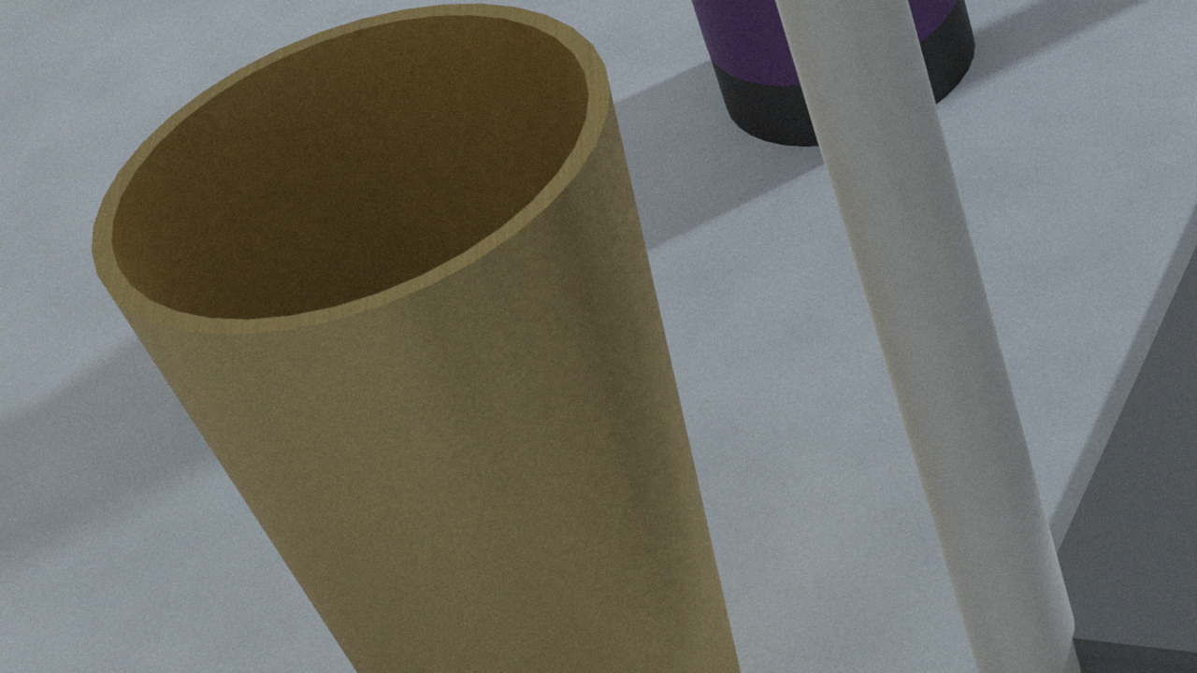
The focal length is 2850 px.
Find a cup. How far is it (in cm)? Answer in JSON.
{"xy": [447, 392], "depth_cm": 37.4}
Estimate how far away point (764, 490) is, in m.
0.490
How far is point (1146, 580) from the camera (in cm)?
42.6
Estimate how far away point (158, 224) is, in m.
0.411
